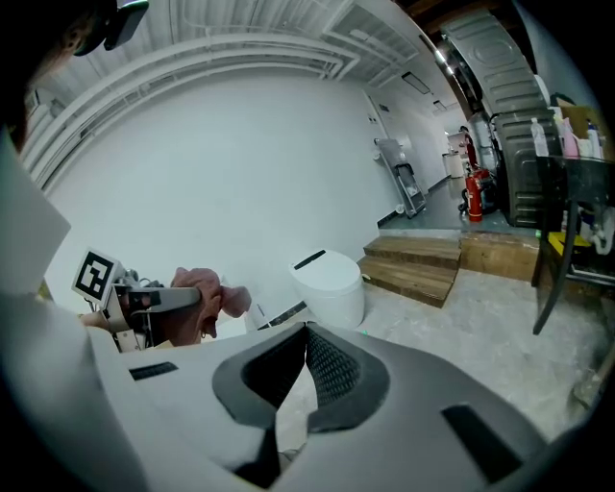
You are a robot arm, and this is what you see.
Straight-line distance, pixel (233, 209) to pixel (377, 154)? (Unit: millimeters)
1823 mm
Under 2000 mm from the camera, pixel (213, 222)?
yes
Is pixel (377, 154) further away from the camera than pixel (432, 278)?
yes
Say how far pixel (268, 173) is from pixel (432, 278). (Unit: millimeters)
1608 mm
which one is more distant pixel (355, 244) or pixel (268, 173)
pixel (355, 244)
